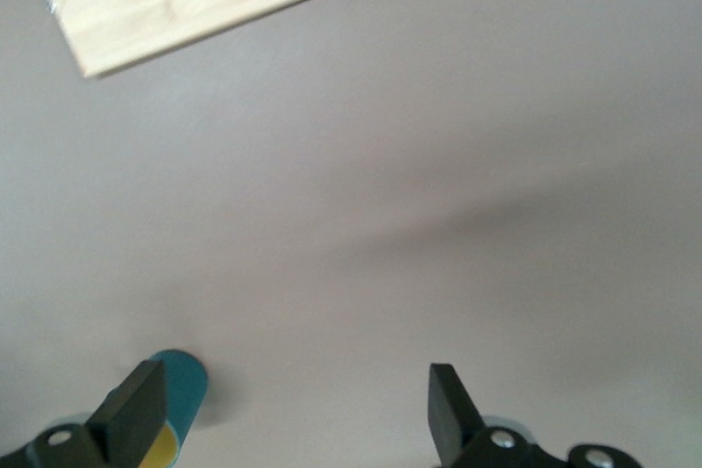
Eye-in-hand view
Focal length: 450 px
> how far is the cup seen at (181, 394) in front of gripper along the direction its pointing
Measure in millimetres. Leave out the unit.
267
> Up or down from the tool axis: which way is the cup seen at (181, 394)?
down
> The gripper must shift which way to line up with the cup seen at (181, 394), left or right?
left
